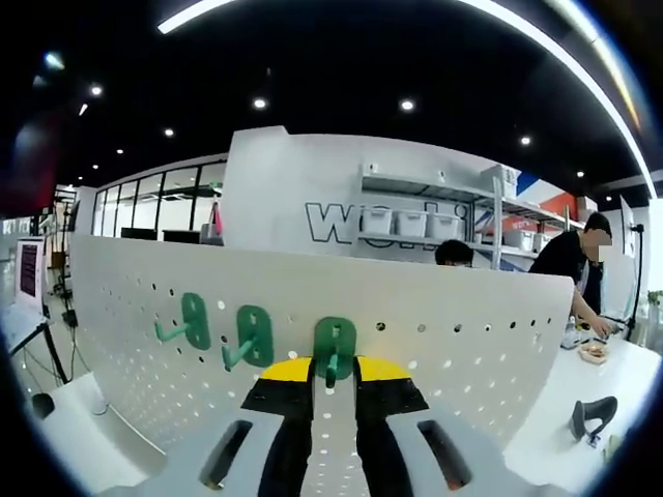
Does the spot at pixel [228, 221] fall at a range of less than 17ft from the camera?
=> Yes
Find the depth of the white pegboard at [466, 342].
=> 0.4ft
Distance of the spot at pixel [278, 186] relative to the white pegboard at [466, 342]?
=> 8.4ft
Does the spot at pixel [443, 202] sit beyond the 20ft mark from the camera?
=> No
